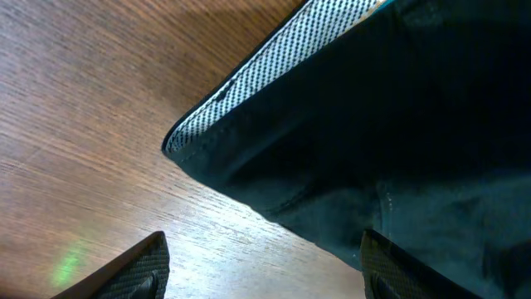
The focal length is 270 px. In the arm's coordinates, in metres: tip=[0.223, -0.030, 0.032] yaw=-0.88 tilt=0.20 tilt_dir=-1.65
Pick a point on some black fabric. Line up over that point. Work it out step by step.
Black fabric: pixel (378, 142)
Going straight down, the gripper lands at: (252, 171)
Offset right in the picture ≈ 0.060 m
Offset up in the picture ≈ 0.014 m
Picture right, in the arm's axes = (cos(yaw), sin(yaw)) = (cos(-0.88), sin(-0.88)) = (0.637, -0.771)
Picture up, in the arm's axes = (-sin(yaw), cos(yaw)) = (0.771, 0.637)
Move = offset right × picture right + offset up × picture up = 0.060 × (0.637, -0.771) + 0.014 × (0.771, 0.637) = (0.049, -0.037) m
Target = tip + move = (0.223, -0.030) + (0.049, -0.037) = (0.272, -0.067) m
Distance to move = √(0.049² + (-0.037)²) = 0.061 m
Lined up before the move (within 0.02 m)? 0.061 ≥ 0.02, so no
